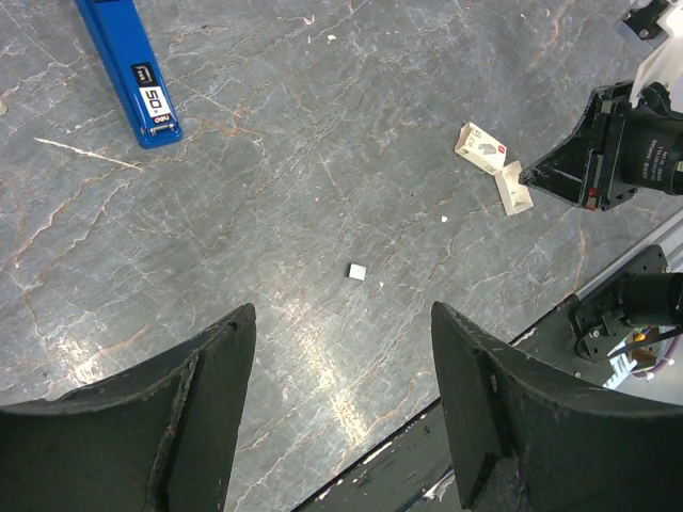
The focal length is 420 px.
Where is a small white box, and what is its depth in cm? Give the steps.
Pixel: (475, 146)
Edges: (460, 135), (504, 163)
Apparent span = sqrt((504 - 460)^2 + (163 - 135)^2) = 52 px
True span ≈ 5.6 cm
Distance = focal length * true span / apparent span = 420 * 5.6 / 52 = 45.2 cm
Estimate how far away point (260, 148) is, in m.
0.350
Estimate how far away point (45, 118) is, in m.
0.287
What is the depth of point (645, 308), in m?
0.477
